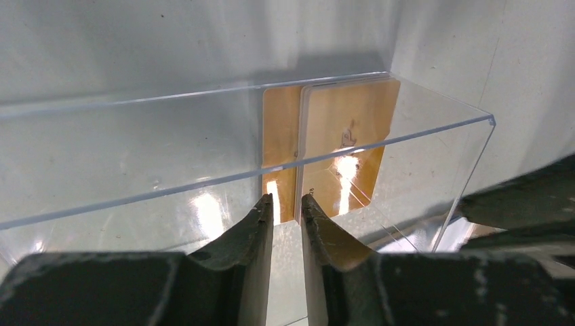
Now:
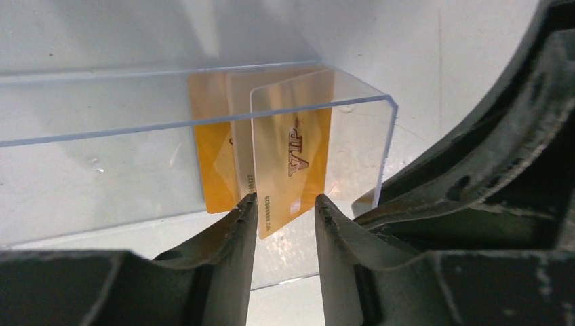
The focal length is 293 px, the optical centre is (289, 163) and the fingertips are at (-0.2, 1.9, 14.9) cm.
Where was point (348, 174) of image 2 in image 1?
[389, 179]
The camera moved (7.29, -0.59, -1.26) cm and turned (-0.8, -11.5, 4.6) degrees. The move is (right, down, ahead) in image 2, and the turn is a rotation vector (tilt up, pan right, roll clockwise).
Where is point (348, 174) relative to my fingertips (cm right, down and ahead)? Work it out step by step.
Same point in image 1: (389, 179)
Lens distortion: small
Without the rotation = (389, 179) rotated by (0.8, 11.5, -4.6) degrees = (461, 165)
Disparity in x = 461 − 348 = 113 px
Pixels from centre = 461 − 289 = 172 px
Depth = (focal length × move right − pixels from centre × move ahead) / disparity = (293 × 7.29 − 172 × (-1.26)) / 113 = (2135.97 − (-216.72)) / 113 = 2352.69 / 113 = 20.8 cm
Right of the camera = (x − centre x) × depth / focal length = (348 − 289) × 20.8 / 293 = 4.2 cm
Down from the camera = (y − centre y) × depth / focal length = (174 − 163) × 20.8 / 293 = 0.8 cm
Offset = (right, down, depth) − fingertips = (4.2, 0.8, 20.8) − (-0.2, 1.9, 14.9) = (4.4, -1.1, 5.9) cm
Would closing now pinch that exact spot? no
